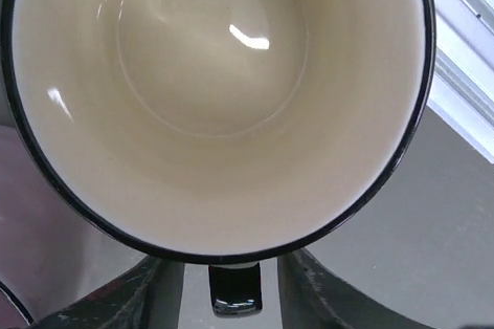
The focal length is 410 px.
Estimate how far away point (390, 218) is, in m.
0.20
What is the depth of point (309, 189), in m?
0.10
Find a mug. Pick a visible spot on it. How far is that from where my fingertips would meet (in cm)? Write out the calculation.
Where the fingertips would meet: pixel (231, 242), depth ≈ 14.9 cm
Mug: pixel (217, 89), depth ≈ 15.4 cm
Forward = object depth − fingertip depth = 15.4 − 14.9 = 0.5 cm
Right of the fingertips ≈ -0.6 cm
Down from the fingertips ≈ -5.7 cm
Straight-line distance = √(forward² + right² + down²) = √(0.5² + (-0.6)² + (-5.7)²) = 5.8 cm
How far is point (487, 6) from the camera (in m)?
0.17
